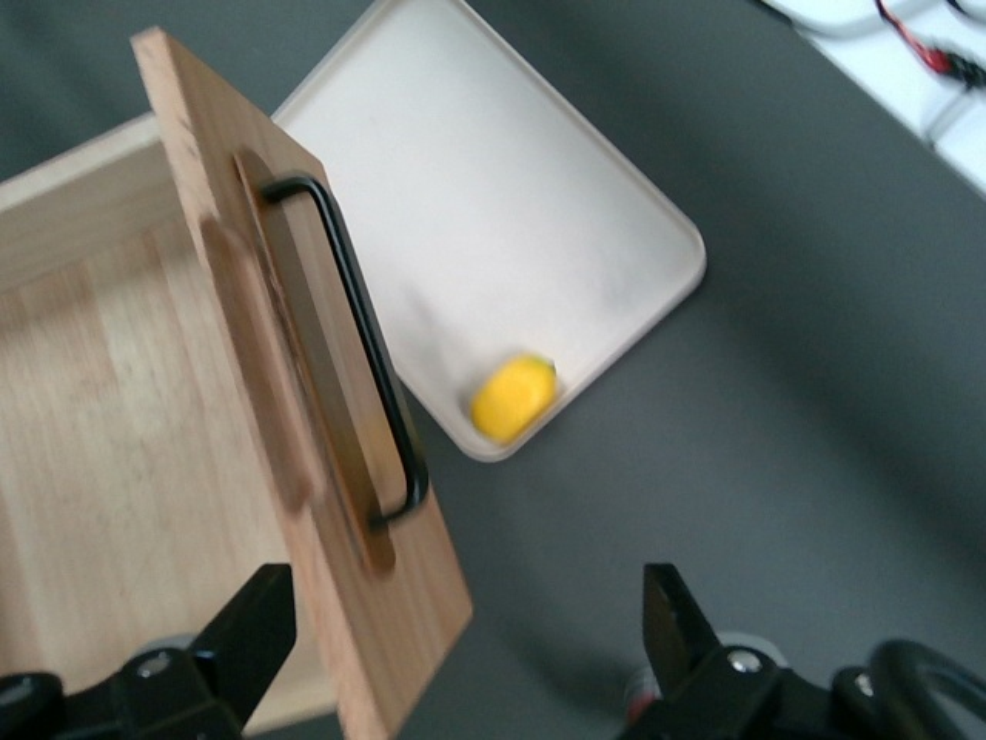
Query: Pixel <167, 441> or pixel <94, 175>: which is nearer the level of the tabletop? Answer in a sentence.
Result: Of pixel <167, 441> and pixel <94, 175>, pixel <167, 441> is lower.
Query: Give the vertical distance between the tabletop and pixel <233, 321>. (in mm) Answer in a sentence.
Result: Pixel <233, 321> is 342 mm above the tabletop.
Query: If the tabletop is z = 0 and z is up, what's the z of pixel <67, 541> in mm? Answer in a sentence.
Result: Relative to the tabletop, the height of pixel <67, 541> is 219 mm.
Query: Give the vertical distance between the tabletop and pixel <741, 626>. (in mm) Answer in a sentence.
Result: Pixel <741, 626> is 0 mm above the tabletop.
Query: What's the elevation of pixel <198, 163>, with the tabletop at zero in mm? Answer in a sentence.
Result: Pixel <198, 163> is 337 mm above the tabletop.
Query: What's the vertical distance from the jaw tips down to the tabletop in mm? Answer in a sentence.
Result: The fingertips are 361 mm off the tabletop.
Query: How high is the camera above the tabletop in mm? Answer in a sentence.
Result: The camera is 511 mm above the tabletop.
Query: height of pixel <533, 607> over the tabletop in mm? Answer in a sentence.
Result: Measured up from the tabletop, pixel <533, 607> is at 0 mm.
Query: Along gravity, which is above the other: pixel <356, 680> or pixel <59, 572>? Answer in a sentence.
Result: The one that's higher is pixel <356, 680>.
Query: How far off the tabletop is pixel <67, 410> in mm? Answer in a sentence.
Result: Relative to the tabletop, the height of pixel <67, 410> is 217 mm.
